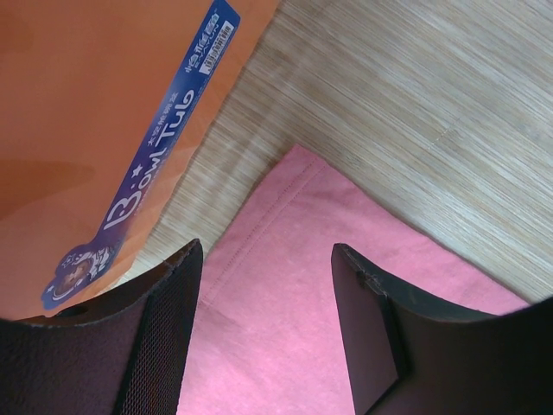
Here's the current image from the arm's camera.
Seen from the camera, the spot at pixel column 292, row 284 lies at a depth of 8.4 inches.
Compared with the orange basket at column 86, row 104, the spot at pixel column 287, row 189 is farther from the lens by 4.7 inches.
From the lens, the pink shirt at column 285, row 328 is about 8.8 inches away.
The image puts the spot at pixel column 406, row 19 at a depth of 6.6 inches.
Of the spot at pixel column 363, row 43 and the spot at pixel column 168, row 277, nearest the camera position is the spot at pixel column 168, row 277.
